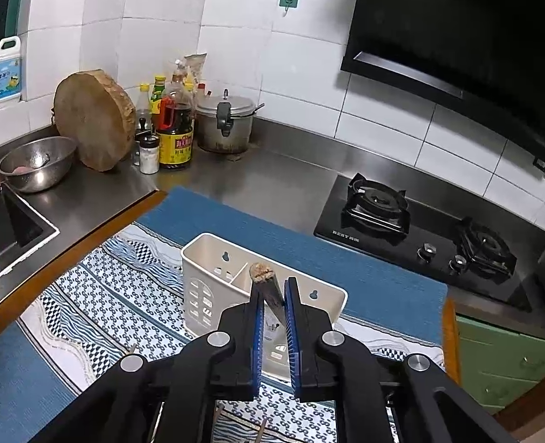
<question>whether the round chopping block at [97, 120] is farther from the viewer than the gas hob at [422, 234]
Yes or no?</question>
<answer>No.</answer>
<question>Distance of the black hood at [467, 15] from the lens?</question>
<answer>535 mm.</answer>
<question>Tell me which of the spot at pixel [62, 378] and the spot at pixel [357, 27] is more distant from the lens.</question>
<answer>The spot at pixel [357, 27].</answer>
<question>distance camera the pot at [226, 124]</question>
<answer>782 mm.</answer>
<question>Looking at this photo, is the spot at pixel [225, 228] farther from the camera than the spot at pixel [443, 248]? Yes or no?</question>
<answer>No.</answer>
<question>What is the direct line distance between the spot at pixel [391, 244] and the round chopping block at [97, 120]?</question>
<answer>885 mm.</answer>
